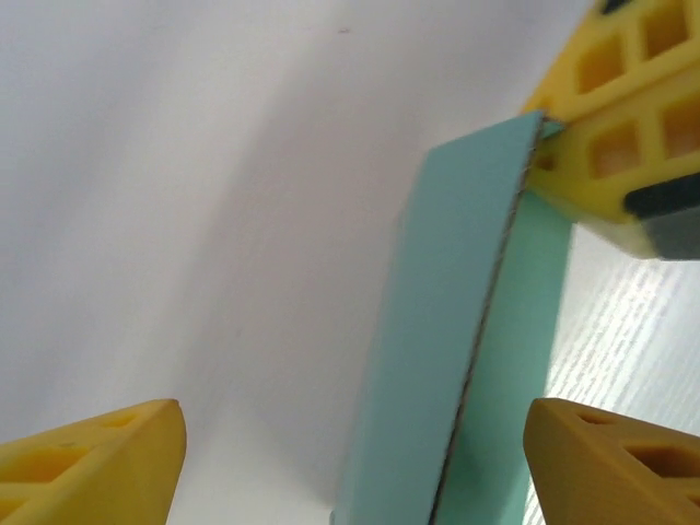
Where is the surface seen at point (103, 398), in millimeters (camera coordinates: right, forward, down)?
(-126, 220, 71)

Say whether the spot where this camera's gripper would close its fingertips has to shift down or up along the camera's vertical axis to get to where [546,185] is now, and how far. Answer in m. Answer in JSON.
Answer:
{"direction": "up", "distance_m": 0.051}

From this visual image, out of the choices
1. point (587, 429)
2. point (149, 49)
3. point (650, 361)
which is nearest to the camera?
point (587, 429)

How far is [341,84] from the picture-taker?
0.224m

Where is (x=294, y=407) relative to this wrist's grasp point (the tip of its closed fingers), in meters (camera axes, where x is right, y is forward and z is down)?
(-0.028, 0.122, 0.038)

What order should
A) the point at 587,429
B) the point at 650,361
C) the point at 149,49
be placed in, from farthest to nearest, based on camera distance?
1. the point at 149,49
2. the point at 650,361
3. the point at 587,429

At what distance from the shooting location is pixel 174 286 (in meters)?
0.222

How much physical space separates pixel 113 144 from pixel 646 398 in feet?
0.983

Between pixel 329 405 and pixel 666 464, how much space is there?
160mm

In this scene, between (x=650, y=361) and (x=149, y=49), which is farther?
(x=149, y=49)

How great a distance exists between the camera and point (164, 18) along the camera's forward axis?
23.1 centimetres

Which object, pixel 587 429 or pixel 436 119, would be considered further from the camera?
pixel 436 119

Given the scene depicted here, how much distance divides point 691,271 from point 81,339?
310 mm

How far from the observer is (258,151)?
22.4cm

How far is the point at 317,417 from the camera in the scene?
0.214 metres

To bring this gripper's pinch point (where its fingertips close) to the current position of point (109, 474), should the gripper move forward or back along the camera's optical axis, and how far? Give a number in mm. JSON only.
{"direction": "back", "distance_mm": 27}

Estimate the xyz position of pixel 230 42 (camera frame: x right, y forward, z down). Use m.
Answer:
(-0.062, 0.228, -0.118)

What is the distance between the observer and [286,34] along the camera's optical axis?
0.227 metres

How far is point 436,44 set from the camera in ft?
0.729

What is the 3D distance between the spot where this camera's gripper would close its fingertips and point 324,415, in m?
0.128

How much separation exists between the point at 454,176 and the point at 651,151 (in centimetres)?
4.4

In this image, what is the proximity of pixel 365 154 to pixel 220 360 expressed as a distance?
0.129 meters

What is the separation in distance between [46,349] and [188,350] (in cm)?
7.7

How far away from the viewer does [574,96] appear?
84mm

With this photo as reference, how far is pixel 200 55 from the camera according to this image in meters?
0.229

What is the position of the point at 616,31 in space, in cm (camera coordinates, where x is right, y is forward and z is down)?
(4.9, 7.8, -4.2)
